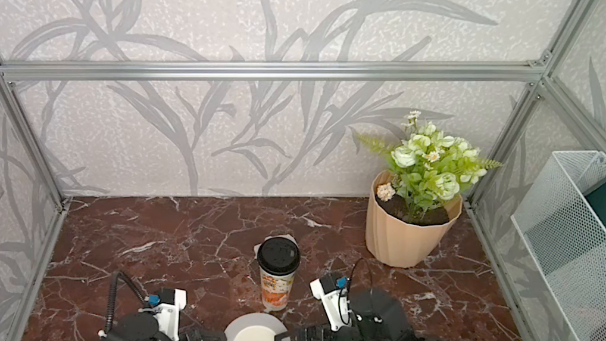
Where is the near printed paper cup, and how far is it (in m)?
(277, 288), 0.920 m
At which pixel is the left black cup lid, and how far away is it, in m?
(276, 256), 0.881 m
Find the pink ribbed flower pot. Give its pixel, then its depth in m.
(394, 238), 0.981 m
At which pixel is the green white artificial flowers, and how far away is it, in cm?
(429, 167), 85.3 cm
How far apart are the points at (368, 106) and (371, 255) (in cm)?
36.5
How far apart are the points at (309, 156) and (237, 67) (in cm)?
32.6
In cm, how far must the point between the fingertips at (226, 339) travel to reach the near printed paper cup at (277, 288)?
19.4
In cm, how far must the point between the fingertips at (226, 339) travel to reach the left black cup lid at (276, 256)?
20.4
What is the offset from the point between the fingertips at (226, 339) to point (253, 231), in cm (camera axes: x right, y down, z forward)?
5.2, -19.3, 39.3
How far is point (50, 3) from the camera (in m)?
0.871
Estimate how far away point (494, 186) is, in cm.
118.9
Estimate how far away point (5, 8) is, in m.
0.875
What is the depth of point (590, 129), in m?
0.839
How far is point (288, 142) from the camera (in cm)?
113.6
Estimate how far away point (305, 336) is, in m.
0.689
